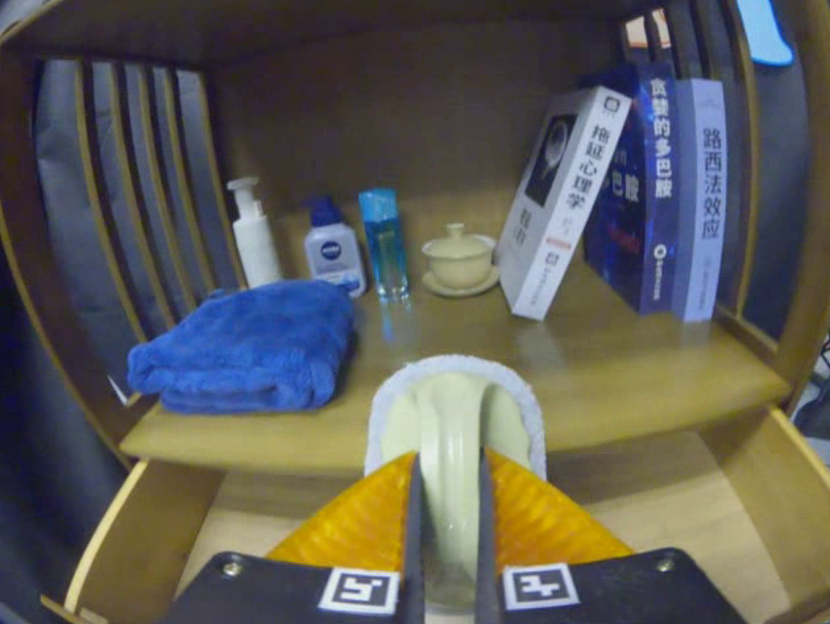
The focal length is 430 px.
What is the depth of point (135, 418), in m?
0.278
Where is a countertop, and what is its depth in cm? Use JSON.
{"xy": [640, 367], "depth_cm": 31.6}
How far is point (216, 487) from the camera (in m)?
0.336
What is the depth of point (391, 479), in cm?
11.8
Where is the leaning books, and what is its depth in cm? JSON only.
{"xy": [627, 195], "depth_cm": 38.4}
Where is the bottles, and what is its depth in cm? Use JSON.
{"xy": [331, 242], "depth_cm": 46.8}
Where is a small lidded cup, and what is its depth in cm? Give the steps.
Position in the image: (459, 259)
Edge pixels: (424, 260), (493, 260)
Apparent size = 493 - 424 = 69 px
Actual size ≈ 7.2 cm
Distance = focal length · actual size / apparent size = 430 · 7.2 / 69 = 44.9 cm
